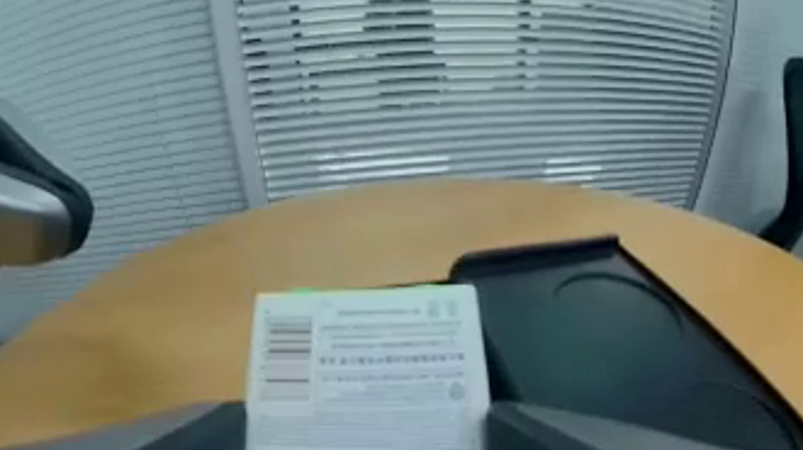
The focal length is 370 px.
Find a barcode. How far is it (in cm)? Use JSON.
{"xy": [285, 339], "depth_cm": 10.8}
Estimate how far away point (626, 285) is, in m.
0.227
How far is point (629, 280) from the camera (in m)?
0.231
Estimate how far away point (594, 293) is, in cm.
22.7
